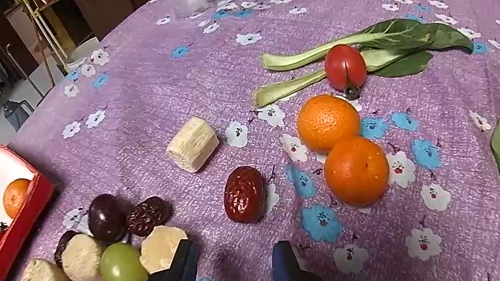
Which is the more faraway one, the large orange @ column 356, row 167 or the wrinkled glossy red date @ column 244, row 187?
The wrinkled glossy red date, it's more distant.
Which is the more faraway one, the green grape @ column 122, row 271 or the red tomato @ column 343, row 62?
The red tomato, it's more distant.
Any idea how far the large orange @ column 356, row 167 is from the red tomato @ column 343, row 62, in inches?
I get 3.4 inches.
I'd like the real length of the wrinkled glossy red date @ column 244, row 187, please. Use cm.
Roughly 3.0 centimeters.
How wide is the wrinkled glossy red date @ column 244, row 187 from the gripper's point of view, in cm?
2.1 centimeters, roughly.
